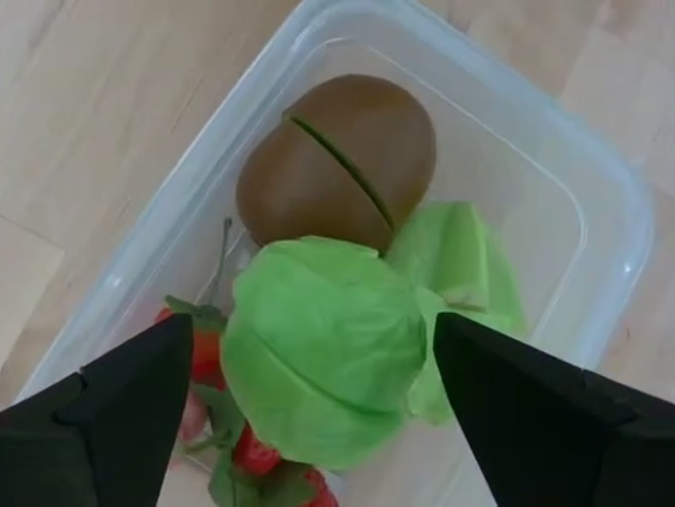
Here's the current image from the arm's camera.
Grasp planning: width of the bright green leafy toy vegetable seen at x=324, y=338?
To fit around the bright green leafy toy vegetable seen at x=324, y=338, the fingers should spread 0.046 m.
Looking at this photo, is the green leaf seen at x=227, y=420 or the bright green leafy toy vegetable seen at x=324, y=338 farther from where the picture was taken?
Looking at the green leaf seen at x=227, y=420 and the bright green leafy toy vegetable seen at x=324, y=338, the one further back is the green leaf.
